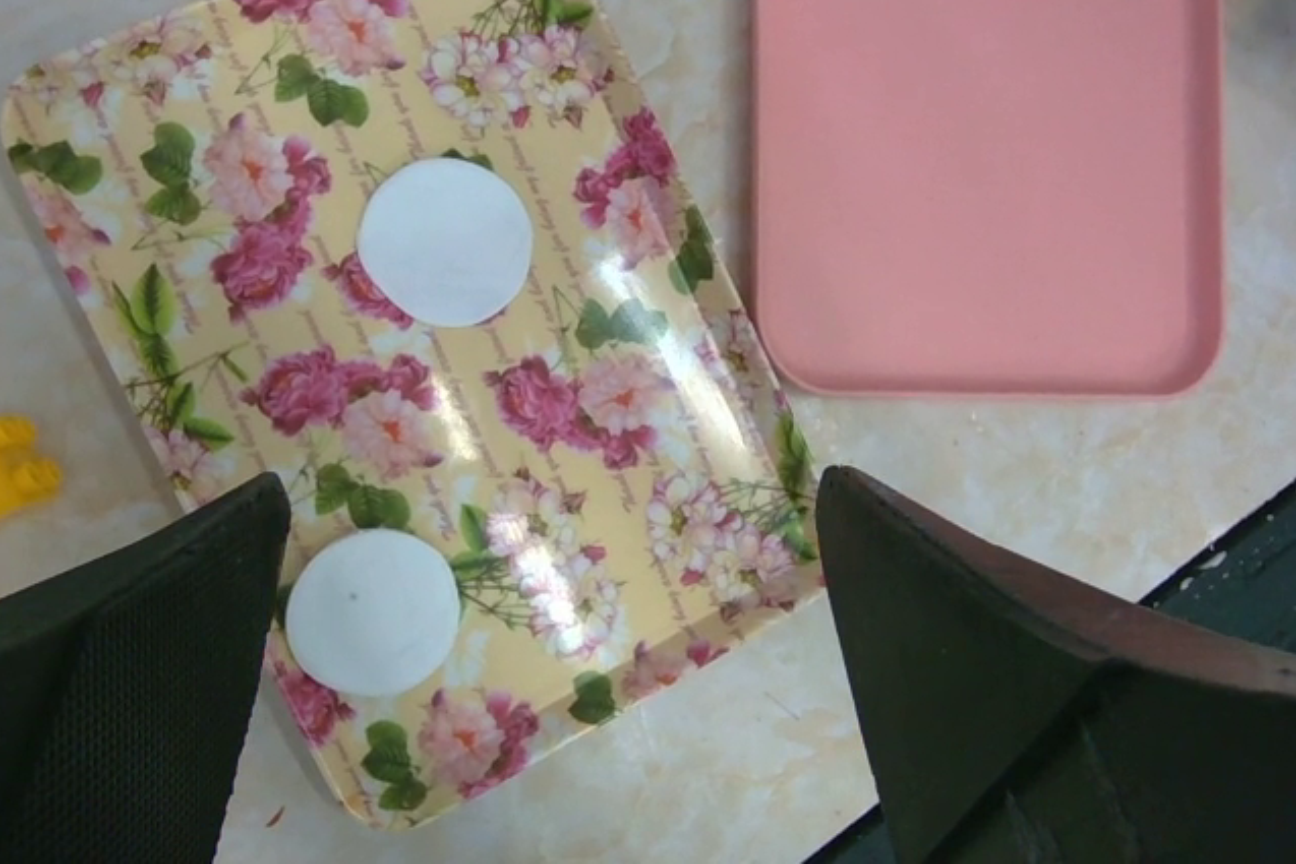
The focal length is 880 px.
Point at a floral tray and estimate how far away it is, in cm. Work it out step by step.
Position in the image: (570, 438)
Opposite edges: (170, 473), (700, 215)
Span in the image = √((700 - 170)² + (473 - 215)²) = 589 px
Physical span ≈ 21.5 cm
Distance = focal length · physical span / span in the image = 880 · 21.5 / 589 = 32.1 cm
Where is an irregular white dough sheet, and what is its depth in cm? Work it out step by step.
Position in the image: (444, 234)
Opposite edges: (387, 179), (509, 302)
Span in the image = √((509 - 387)² + (302 - 179)²) = 173 px
Physical span ≈ 6.4 cm
Distance = focal length · physical span / span in the image = 880 · 6.4 / 173 = 32.6 cm
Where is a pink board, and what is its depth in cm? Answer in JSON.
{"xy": [989, 35], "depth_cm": 37.9}
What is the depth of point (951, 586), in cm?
9.7
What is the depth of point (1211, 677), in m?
0.064
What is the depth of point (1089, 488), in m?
0.385
